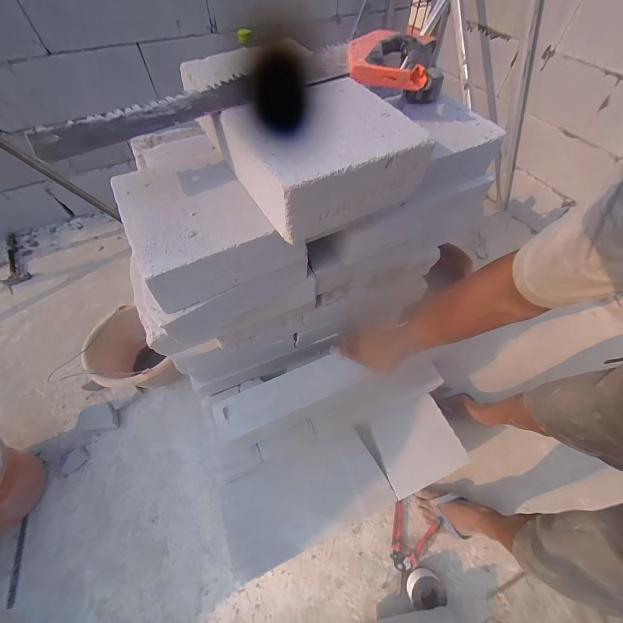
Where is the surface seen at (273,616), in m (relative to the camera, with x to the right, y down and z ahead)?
(-0.094, 0.747, 0.691)

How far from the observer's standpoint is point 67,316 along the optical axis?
113.1 cm

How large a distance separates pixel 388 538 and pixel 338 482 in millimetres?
256

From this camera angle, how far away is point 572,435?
0.60 m

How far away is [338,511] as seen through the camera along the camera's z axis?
0.68 m

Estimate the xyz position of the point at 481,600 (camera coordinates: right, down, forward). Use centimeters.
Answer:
(42.7, 72.5, 70.9)

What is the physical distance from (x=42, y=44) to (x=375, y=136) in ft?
4.99

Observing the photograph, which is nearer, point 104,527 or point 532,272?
point 532,272

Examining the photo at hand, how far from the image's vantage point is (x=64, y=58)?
1.11 metres

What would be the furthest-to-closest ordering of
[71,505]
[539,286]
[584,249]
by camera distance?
1. [71,505]
2. [539,286]
3. [584,249]

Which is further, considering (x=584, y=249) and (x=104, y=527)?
(x=104, y=527)

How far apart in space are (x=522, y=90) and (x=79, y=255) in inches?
85.13

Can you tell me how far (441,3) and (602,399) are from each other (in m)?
1.86

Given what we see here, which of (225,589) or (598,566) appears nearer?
(598,566)

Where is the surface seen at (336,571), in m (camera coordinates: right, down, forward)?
(0.066, 0.680, 0.737)

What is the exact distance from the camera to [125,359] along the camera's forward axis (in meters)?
1.02

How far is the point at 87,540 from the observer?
76.3cm

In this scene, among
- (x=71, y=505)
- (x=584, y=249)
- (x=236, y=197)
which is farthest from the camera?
(x=71, y=505)

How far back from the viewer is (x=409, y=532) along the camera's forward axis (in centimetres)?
80.4

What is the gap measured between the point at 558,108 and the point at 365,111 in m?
1.43

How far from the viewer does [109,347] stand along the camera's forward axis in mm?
966

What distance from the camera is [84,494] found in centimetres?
81.3

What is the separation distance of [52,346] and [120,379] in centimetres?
52.1
